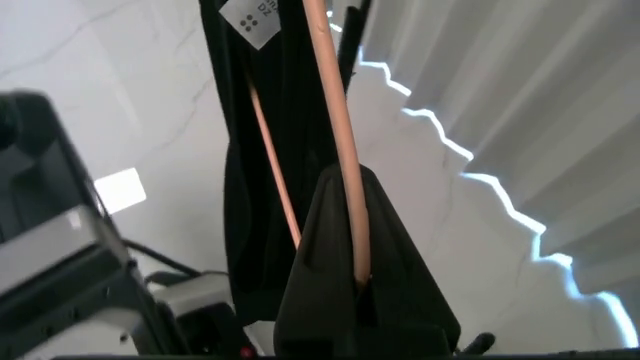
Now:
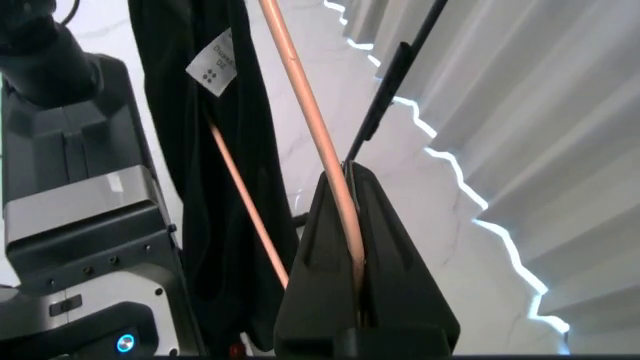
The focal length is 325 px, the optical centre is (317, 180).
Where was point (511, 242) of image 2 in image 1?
[501, 188]
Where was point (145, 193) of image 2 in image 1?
[92, 234]
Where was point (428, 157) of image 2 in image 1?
[408, 117]
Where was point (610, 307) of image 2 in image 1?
[609, 233]
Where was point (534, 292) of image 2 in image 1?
[533, 233]
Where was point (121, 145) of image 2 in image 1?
[56, 186]
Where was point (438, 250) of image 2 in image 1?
[434, 209]
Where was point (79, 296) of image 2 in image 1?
[39, 358]
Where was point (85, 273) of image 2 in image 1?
[43, 333]
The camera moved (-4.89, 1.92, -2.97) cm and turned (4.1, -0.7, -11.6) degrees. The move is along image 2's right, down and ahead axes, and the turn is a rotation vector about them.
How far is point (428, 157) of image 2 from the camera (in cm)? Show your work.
In image 1: (408, 117)
Lens distortion: small
With the camera's turn undone = (408, 117) rotated by (-4.1, 0.7, 11.6) degrees = (420, 160)
Parallax in x = 420 - 428 = -8 px, too small to triangulate
Depth: about 154.1 cm
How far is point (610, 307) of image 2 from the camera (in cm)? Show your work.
In image 1: (609, 233)
Lens distortion: too large to triangulate
Depth: about 99.3 cm
